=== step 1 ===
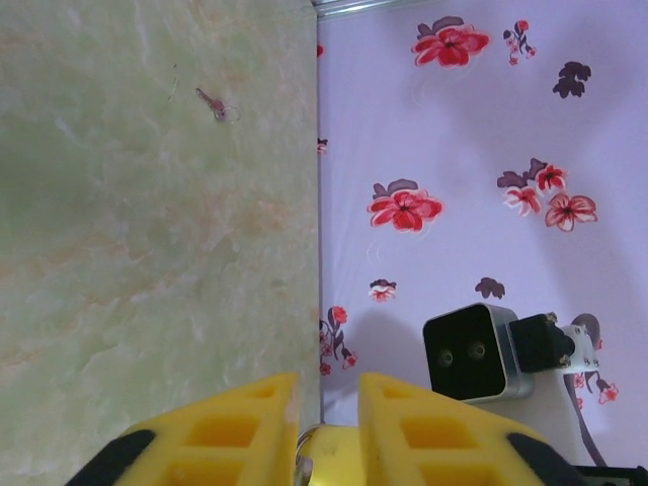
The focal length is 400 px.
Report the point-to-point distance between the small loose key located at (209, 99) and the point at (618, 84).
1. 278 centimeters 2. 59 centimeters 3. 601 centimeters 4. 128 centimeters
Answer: 2.
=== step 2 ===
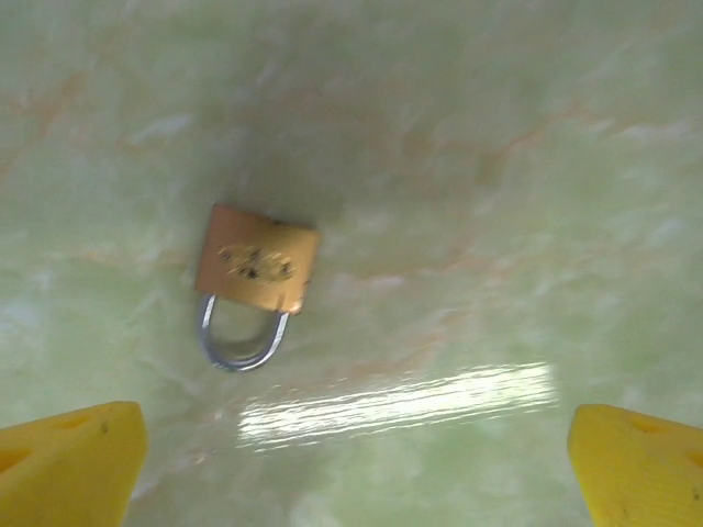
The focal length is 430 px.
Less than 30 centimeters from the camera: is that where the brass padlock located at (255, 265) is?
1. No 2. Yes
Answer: 2.
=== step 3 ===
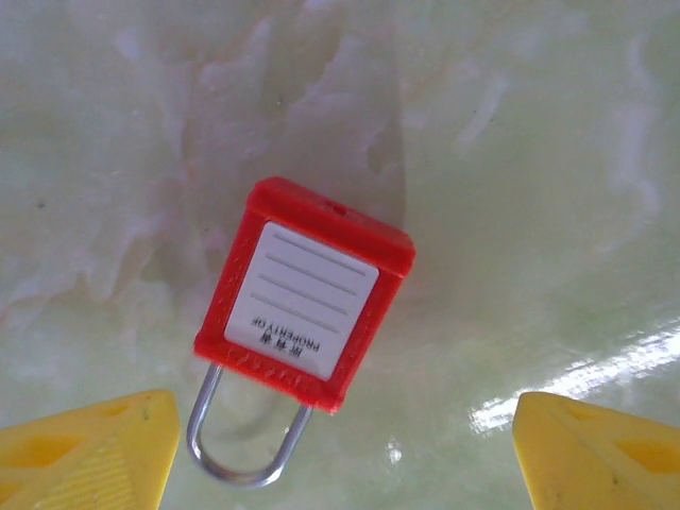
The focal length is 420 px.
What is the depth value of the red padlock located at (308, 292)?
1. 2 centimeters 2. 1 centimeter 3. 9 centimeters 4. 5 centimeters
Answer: 3.
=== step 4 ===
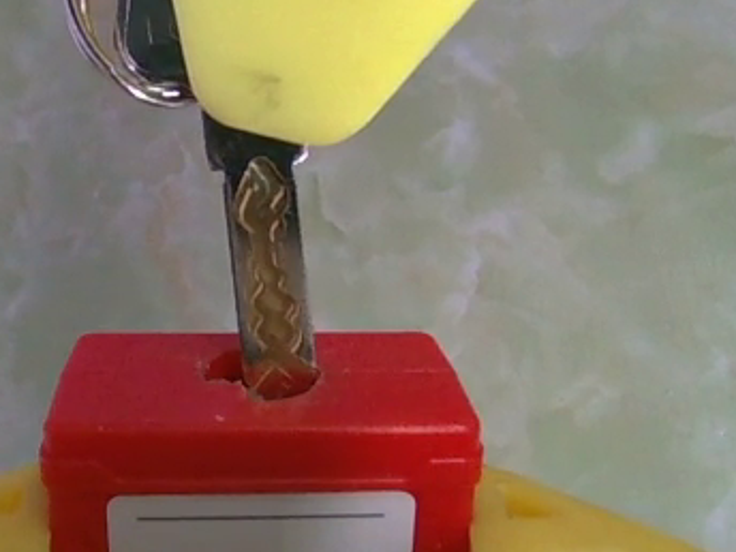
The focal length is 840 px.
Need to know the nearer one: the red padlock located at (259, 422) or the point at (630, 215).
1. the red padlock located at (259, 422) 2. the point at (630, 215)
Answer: 1.
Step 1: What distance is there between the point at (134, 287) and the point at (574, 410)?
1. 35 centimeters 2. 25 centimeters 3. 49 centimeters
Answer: 2.
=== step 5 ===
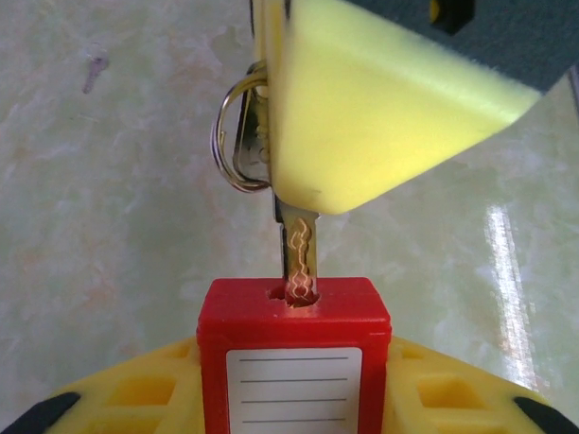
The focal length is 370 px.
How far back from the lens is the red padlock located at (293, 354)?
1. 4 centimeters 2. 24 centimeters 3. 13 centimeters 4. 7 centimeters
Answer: 4.
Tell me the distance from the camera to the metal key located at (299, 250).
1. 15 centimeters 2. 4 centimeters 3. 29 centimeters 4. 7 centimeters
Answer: 4.
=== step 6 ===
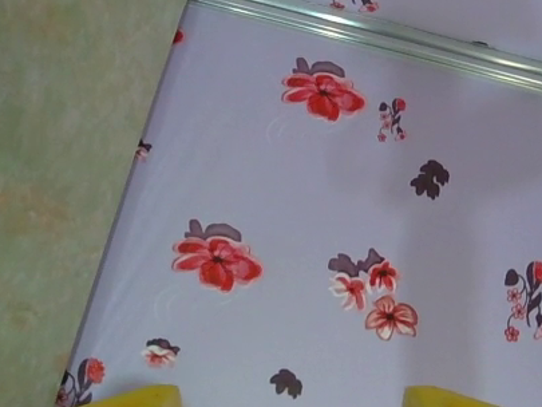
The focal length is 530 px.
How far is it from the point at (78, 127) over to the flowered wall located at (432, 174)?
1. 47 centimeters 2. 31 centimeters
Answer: 1.
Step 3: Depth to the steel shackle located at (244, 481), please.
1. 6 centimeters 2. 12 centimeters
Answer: 2.
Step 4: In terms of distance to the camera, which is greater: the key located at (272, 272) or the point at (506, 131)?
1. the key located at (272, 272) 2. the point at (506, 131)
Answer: 2.
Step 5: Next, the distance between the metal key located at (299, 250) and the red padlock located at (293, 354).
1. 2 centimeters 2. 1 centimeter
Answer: 1.
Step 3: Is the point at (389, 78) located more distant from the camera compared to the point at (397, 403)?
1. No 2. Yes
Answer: 1.
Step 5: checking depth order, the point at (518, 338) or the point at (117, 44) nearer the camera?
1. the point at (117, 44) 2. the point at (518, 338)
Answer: 2.
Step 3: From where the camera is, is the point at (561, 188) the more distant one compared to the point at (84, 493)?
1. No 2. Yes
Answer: 2.
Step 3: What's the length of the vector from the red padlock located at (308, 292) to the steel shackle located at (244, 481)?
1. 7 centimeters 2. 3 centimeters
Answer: 1.
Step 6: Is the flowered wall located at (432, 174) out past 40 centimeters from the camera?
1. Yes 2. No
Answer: 1.
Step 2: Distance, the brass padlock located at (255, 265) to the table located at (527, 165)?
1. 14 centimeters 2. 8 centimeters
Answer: 1.
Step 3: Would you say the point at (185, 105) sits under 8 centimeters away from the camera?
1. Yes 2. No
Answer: 2.
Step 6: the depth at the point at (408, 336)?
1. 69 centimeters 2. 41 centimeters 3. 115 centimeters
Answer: 1.
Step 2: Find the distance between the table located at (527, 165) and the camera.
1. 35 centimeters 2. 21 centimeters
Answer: 2.
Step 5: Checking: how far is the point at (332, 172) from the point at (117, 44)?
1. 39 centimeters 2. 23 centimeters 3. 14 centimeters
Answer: 1.
